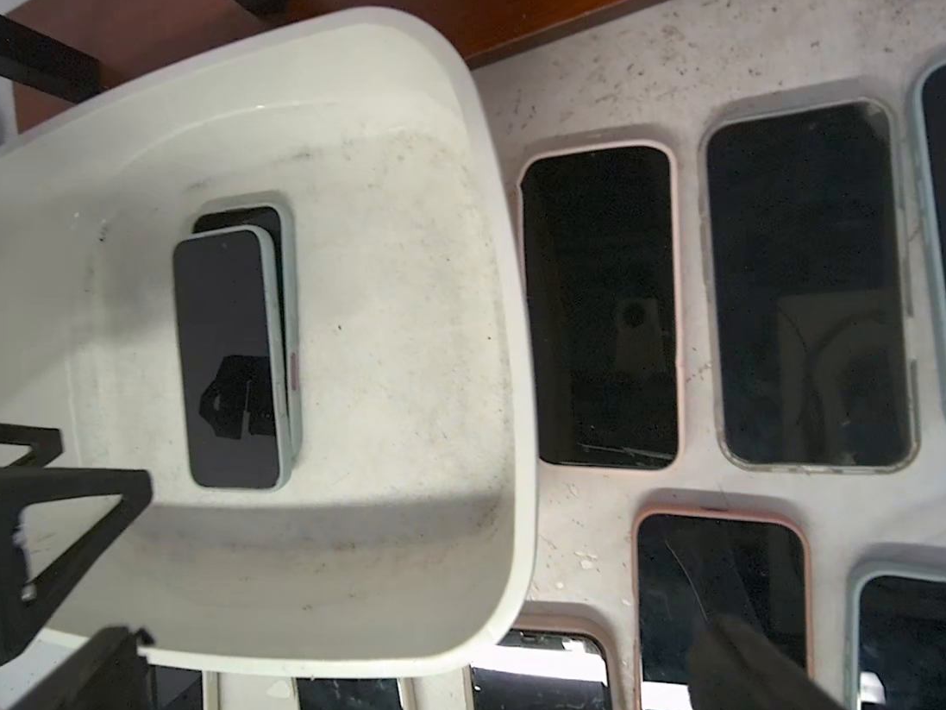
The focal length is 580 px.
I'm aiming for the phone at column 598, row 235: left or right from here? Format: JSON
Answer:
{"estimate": "right"}
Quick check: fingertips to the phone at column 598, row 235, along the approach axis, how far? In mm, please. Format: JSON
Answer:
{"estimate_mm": 216}
